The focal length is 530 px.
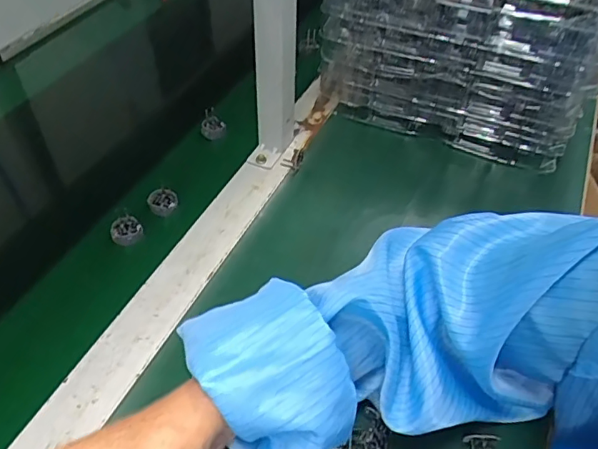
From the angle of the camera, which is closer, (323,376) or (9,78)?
(323,376)

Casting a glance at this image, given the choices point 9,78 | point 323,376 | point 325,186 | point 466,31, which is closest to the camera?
point 323,376

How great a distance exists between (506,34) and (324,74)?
20.2cm

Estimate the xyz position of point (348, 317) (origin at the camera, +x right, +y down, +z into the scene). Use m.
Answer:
(0.032, 0.061, 0.347)

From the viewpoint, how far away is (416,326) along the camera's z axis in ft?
1.182

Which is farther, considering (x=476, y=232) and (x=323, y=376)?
(x=476, y=232)

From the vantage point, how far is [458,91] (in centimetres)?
56.8

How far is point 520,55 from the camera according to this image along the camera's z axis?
0.512 m

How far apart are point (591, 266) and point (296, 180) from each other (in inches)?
13.21

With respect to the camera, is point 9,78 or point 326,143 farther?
point 9,78

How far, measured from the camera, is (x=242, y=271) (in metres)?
0.488

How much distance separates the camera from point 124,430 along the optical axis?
27.5 cm

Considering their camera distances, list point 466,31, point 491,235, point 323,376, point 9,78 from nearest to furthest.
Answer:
point 323,376 → point 491,235 → point 466,31 → point 9,78

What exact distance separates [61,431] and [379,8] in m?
0.470

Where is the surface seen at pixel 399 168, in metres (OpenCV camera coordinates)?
(0.120, -0.067, 0.636)

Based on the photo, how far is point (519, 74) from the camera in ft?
1.730

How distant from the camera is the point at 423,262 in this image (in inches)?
14.80

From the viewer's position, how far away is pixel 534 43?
50.0 centimetres

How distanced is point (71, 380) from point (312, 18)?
522 mm

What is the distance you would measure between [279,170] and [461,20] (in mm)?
235

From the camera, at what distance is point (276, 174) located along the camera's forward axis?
1.875 feet

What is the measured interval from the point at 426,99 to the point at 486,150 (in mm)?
89

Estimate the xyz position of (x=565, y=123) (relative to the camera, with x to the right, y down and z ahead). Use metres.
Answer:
(0.272, -0.103, 0.545)
